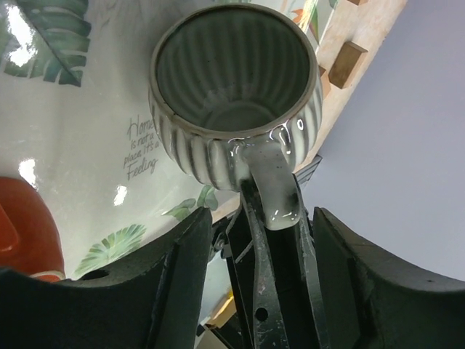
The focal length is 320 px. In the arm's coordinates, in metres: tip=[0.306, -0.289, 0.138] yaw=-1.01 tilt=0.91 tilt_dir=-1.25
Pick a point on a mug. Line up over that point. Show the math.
Mug: pixel (236, 90)
Going straight down, the gripper lands at: (261, 215)
Offset right in the image ≈ 0.062 m, ignoring height (the point only appears left of the landing spot because of the viewpoint)
Offset up in the image ≈ -0.014 m, ignoring height (the point only appears above the landing spot because of the viewpoint)
Image right, in the arm's axes = (cos(yaw), sin(yaw)) = (cos(-1.01), sin(-1.01)) = (0.532, -0.847)
Image up, in the arm's axes = (-sin(yaw), cos(yaw)) = (0.847, 0.532)
Move = offset right * image right + offset up * image up = 0.062 * (0.532, -0.847) + (-0.014) * (0.847, 0.532) = (0.021, -0.060) m
Goal = tip + move = (0.306, -0.289) + (0.021, -0.060) = (0.327, -0.349) m
Distance to move = sqrt(0.021^2 + (-0.060)^2) = 0.064 m
Lined up before the move (within 0.02 m)? 0.064 >= 0.02, so no
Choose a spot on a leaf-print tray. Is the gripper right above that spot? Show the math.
Leaf-print tray: pixel (51, 125)
Going straight down, the gripper lands at: (261, 215)
Offset right in the image ≈ -0.033 m
Offset up in the image ≈ 0.009 m
Image right, in the arm's axes = (cos(yaw), sin(yaw)) = (cos(-1.01), sin(-1.01)) = (0.532, -0.847)
Image up, in the arm's axes = (-sin(yaw), cos(yaw)) = (0.847, 0.532)
Move = offset right * image right + offset up * image up = -0.033 * (0.532, -0.847) + 0.009 * (0.847, 0.532) = (-0.010, 0.033) m
Goal = tip + move = (0.306, -0.289) + (-0.010, 0.033) = (0.296, -0.256) m
Distance to move = sqrt((-0.010)^2 + 0.033^2) = 0.034 m
Lined up (within 0.02 m)? 0.034 >= 0.02, so no
